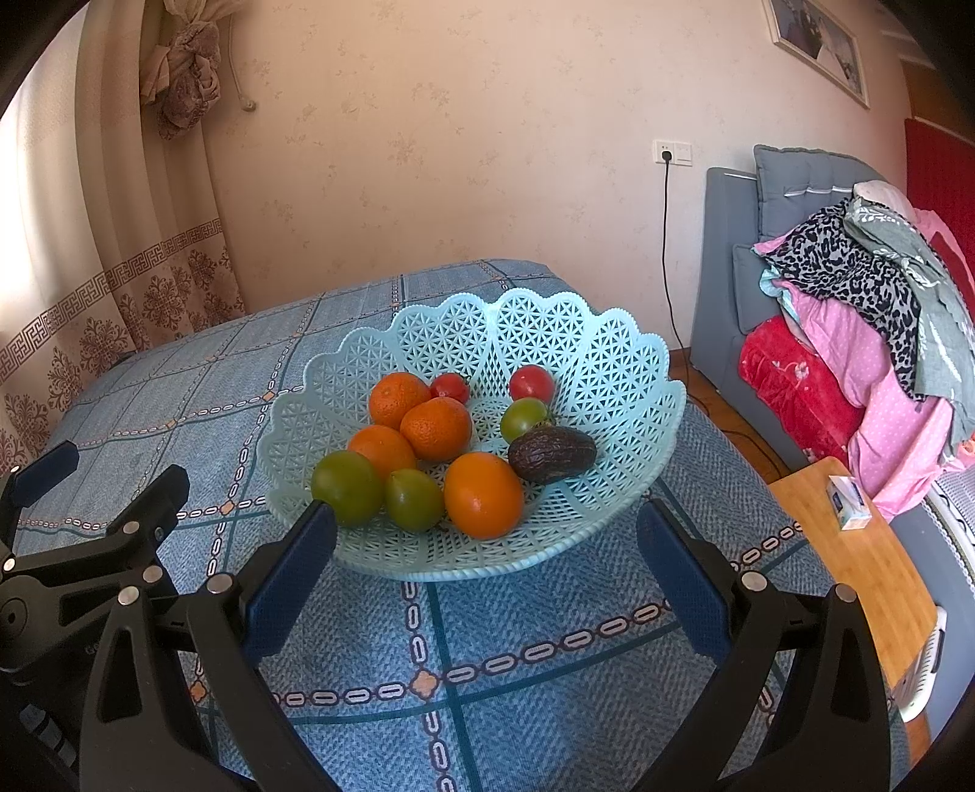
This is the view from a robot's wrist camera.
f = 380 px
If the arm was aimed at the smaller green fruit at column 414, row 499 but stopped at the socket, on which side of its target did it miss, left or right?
right
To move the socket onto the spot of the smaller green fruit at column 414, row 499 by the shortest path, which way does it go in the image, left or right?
left
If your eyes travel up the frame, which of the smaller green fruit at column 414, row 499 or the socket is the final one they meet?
the socket
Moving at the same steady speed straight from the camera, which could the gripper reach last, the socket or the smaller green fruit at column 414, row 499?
the socket
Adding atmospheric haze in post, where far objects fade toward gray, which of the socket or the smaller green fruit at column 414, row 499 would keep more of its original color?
the smaller green fruit
